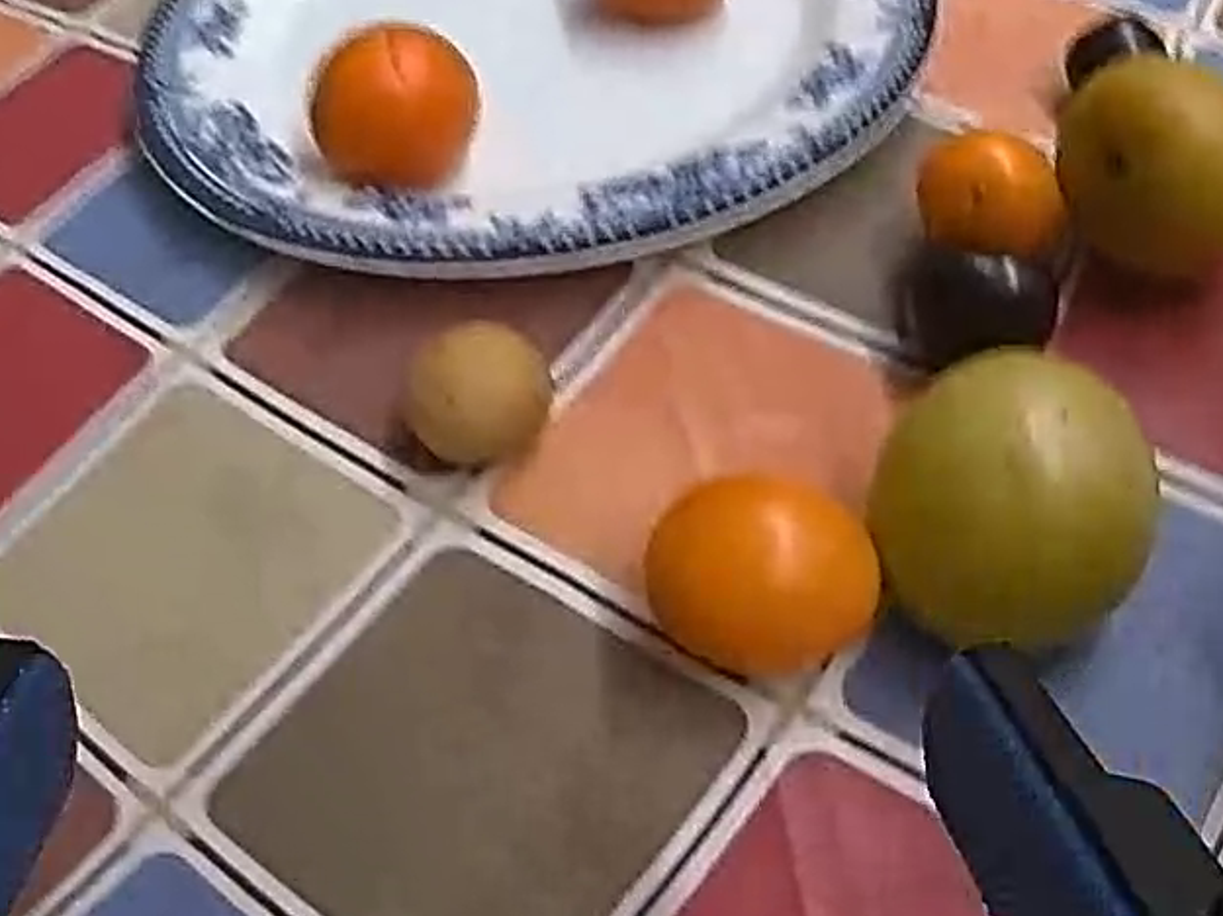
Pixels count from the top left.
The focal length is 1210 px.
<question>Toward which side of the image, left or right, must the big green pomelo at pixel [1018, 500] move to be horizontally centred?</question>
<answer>left</answer>
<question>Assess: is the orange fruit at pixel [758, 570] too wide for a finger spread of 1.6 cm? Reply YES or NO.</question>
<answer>YES</answer>
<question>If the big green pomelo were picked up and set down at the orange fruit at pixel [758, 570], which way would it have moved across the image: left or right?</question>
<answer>left</answer>
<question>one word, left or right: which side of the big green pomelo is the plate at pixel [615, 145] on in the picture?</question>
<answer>left</answer>
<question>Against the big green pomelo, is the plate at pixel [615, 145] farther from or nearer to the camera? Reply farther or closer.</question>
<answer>farther</answer>
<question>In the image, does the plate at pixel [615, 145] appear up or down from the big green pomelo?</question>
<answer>up</answer>
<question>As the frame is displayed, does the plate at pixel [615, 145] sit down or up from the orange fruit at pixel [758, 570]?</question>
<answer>up</answer>
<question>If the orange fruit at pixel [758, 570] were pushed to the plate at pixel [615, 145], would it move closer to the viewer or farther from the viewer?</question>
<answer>farther</answer>
